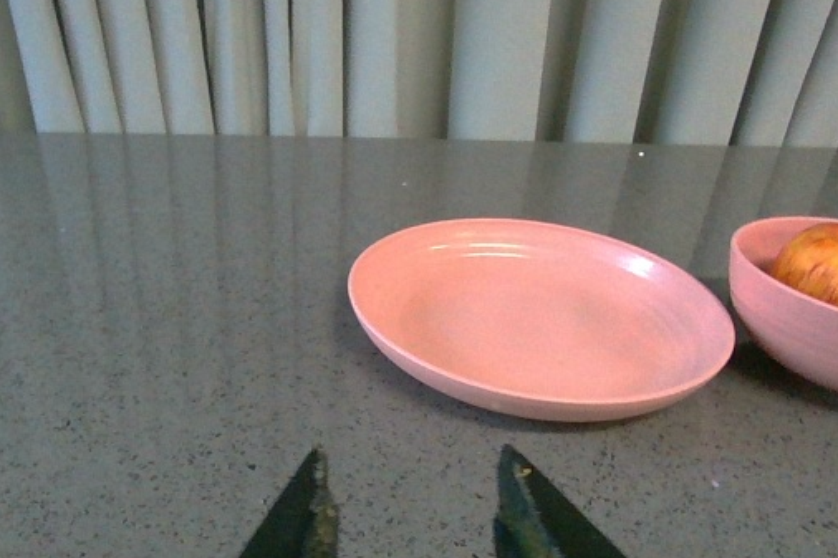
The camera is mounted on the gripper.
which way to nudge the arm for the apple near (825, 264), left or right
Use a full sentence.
The side of the gripper that the apple near (825, 264) is on is the right.
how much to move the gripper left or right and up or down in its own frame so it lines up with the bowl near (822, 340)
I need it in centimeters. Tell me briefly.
You'd move 20.2 cm right and 8.3 cm down.
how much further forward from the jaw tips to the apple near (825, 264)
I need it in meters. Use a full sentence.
The axial distance from the jaws to the apple near (825, 264) is 0.208 m.
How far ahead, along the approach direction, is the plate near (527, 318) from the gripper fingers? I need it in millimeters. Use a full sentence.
The forward offset of the plate near (527, 318) from the gripper's fingertips along the approach axis is 240 mm.
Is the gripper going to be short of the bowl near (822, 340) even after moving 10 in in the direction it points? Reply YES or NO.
NO
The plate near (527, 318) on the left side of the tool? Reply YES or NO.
NO
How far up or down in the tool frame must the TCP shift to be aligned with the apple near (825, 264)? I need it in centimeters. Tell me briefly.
It's 6.7 cm down in the gripper's frame.
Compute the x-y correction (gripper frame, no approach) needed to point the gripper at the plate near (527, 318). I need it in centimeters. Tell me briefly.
Move the gripper 9.5 cm right and 11.6 cm down.
